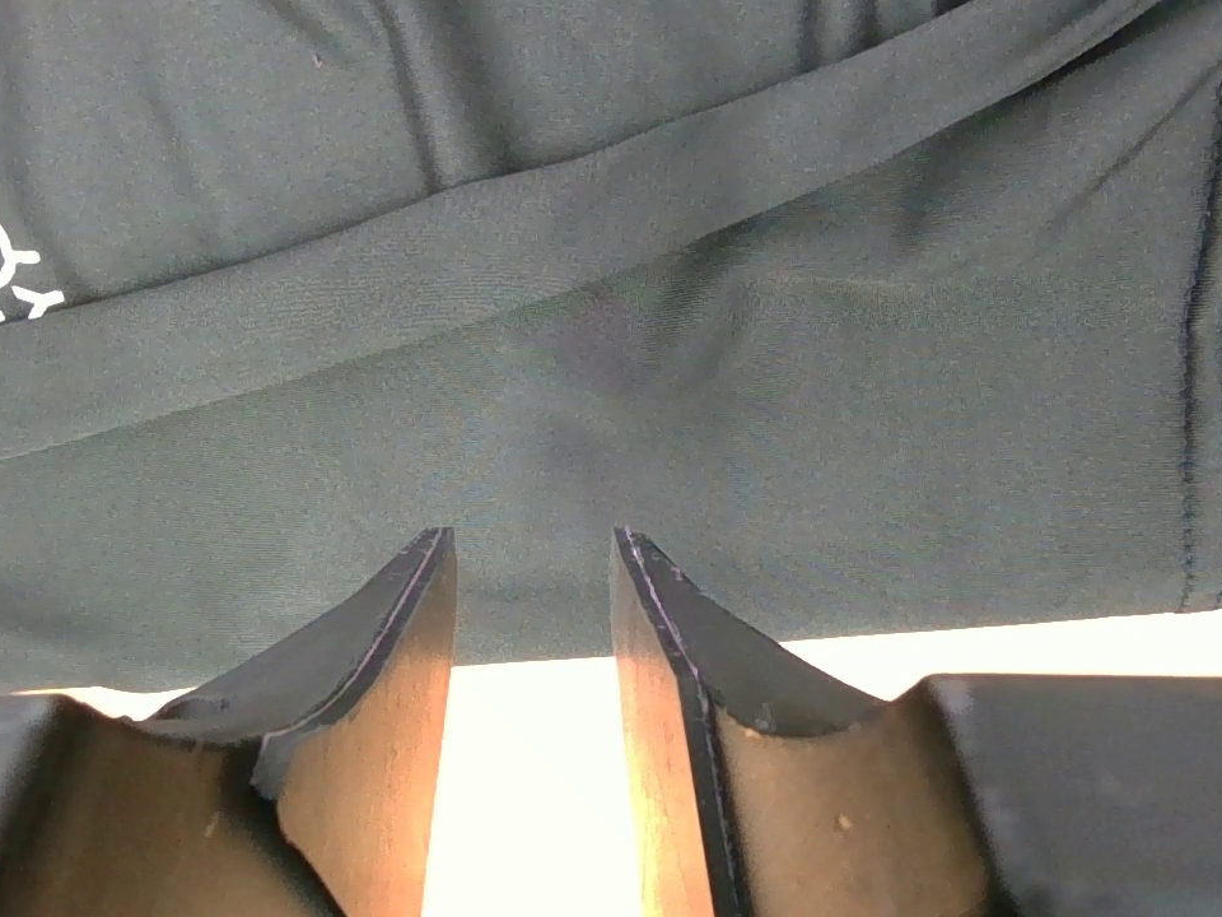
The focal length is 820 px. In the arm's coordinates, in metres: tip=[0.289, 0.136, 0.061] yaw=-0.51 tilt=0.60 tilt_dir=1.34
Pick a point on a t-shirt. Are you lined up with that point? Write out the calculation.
T-shirt: pixel (724, 364)
Where the gripper would land if lowered vertically: (569, 466)
Error right in the image ≈ 0.035 m
Error up in the image ≈ 0.025 m
Image right, in the arm's axes = (cos(yaw), sin(yaw)) = (cos(-0.51), sin(-0.51)) = (0.873, -0.488)
Image up, in the arm's axes = (-sin(yaw), cos(yaw)) = (0.488, 0.873)
Move = error right × image right + error up × image up = 0.035 × (0.873, -0.488) + 0.025 × (0.488, 0.873) = (0.043, 0.005) m
New position = tip + move = (0.289, 0.136) + (0.043, 0.005) = (0.332, 0.141) m
Length of the move = √(0.043² + 0.005²) = 0.043 m
Lined up (within 0.02 m)? 0.043 ≥ 0.02, so no
